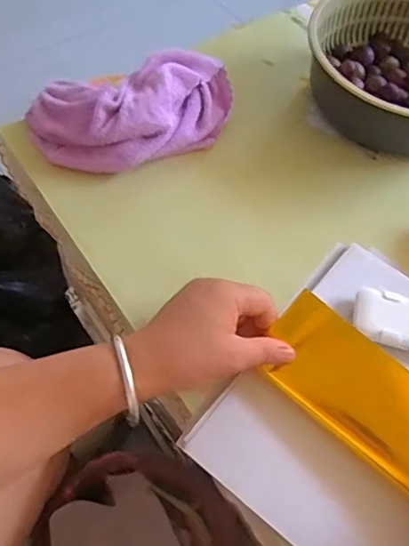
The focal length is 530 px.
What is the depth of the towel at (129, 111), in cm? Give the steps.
Endpoints: (32, 140), (231, 84)
True size: about 20.9 cm
Size in pixels = sqrt((231 - 32)^2 + (140 - 84)^2) = 207 px
Distance from the camera = focal length * true size / size in pixels = 530 * 20.9 / 207 = 53.5 cm
